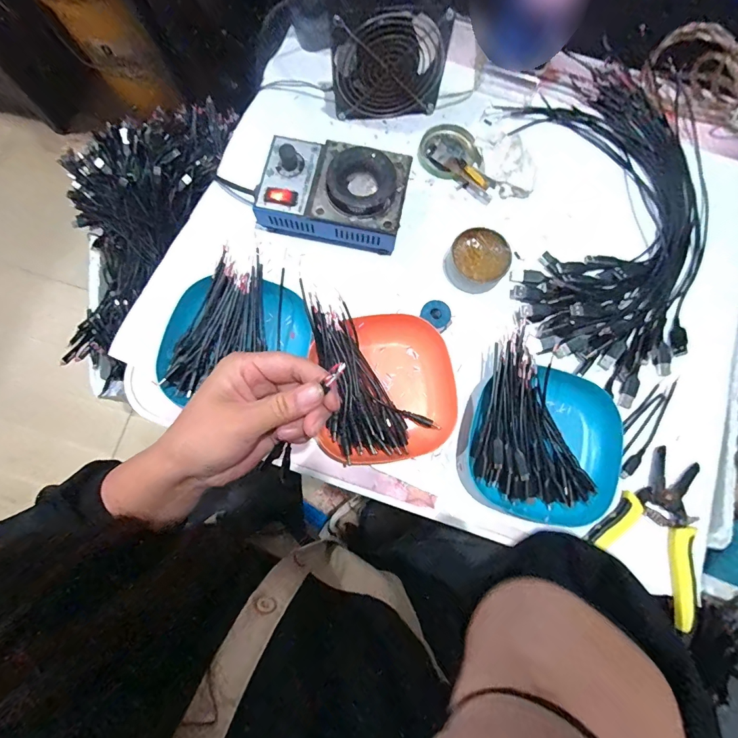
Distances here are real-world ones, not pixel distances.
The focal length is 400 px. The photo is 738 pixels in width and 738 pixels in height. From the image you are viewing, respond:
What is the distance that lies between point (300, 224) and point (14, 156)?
1.073m

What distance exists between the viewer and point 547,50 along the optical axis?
0.465 metres

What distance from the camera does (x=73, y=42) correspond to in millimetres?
884

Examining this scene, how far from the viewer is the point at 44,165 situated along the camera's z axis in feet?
3.457

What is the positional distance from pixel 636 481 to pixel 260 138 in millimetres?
558

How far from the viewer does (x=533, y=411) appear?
1.261ft

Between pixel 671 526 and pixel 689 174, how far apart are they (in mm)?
385

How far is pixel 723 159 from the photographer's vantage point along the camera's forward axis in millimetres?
475

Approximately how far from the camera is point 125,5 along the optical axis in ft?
2.702

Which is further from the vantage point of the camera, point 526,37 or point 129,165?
point 129,165

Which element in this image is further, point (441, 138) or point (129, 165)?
point (129, 165)

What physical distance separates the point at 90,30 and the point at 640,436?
126.2 centimetres

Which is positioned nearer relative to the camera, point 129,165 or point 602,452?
point 602,452

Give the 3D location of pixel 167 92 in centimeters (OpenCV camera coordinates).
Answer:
(-53.8, -73.6, 107.1)

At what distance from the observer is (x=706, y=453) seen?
15.57 inches

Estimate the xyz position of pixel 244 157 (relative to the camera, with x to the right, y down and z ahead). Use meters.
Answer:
(-0.149, -0.253, 0.481)

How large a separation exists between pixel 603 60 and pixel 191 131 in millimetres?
634

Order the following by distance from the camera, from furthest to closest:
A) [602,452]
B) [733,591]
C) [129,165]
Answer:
[129,165], [733,591], [602,452]

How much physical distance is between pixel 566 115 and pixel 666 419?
36.8 cm

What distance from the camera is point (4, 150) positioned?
3.238 feet

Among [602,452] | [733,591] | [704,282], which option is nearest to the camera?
[602,452]

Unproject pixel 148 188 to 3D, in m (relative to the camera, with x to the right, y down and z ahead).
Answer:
(-0.379, -0.311, 0.690)

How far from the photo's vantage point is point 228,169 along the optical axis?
47.2cm
